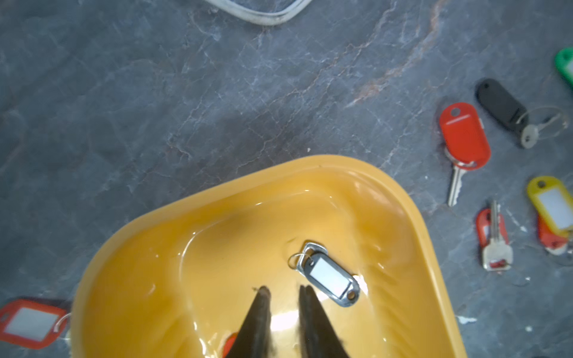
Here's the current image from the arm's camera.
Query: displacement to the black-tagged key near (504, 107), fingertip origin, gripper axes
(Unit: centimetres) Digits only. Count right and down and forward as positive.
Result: (17.7, -6.4, 10.6)
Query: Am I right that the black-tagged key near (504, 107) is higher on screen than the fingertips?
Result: yes
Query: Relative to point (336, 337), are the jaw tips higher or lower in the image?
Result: higher
